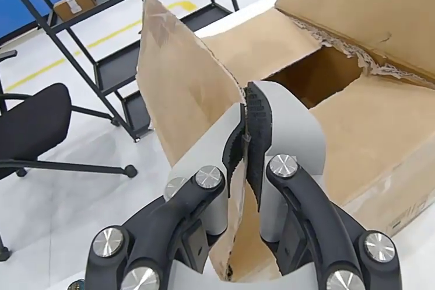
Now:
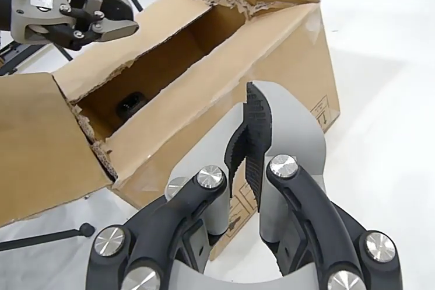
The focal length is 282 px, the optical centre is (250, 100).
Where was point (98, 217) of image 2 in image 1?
[143, 163]
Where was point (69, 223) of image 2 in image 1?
[116, 159]
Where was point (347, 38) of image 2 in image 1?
out of view
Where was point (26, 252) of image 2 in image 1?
[76, 172]
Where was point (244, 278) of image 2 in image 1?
out of view
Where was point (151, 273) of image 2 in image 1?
on the gripper
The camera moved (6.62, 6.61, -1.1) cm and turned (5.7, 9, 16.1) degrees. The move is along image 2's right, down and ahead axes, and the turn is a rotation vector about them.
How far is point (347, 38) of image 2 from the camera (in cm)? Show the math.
Match in image 1: out of view, so can't triangulate
Estimated depth ≈ 46.9 cm
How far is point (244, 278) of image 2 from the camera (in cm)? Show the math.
Match in image 1: out of view, so can't triangulate
Estimated depth ≈ 26.9 cm
